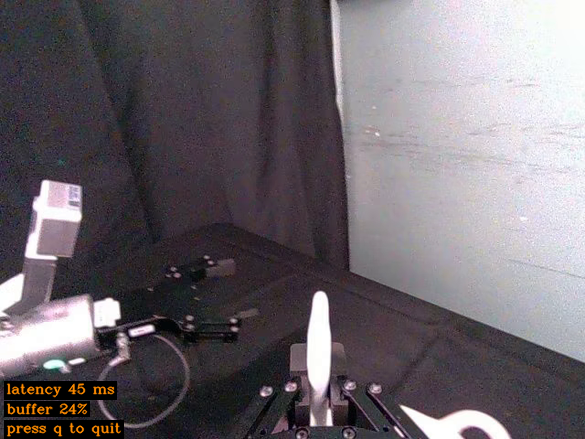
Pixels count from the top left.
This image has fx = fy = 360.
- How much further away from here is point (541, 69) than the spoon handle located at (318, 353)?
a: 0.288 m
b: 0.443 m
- b
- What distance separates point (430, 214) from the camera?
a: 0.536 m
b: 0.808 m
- b
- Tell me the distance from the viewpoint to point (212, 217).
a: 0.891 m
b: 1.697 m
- a
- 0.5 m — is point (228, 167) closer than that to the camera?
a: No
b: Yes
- a
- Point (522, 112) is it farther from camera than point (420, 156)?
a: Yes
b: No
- b
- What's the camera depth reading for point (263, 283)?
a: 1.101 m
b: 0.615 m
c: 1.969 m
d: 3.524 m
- b
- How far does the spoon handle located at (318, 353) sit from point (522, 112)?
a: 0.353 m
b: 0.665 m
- b
